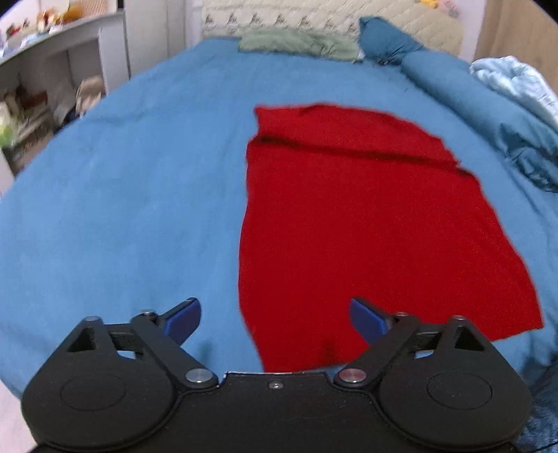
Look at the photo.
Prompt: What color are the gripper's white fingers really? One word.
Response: Black

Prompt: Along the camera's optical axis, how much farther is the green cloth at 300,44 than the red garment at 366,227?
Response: 28.9 inches

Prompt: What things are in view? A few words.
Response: Bed, red cloth, pillows, shelves, black gripper

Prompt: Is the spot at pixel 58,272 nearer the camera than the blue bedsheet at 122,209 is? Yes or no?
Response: yes

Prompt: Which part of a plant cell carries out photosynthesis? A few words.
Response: The chloroplast

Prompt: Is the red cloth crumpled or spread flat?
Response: Spread flat

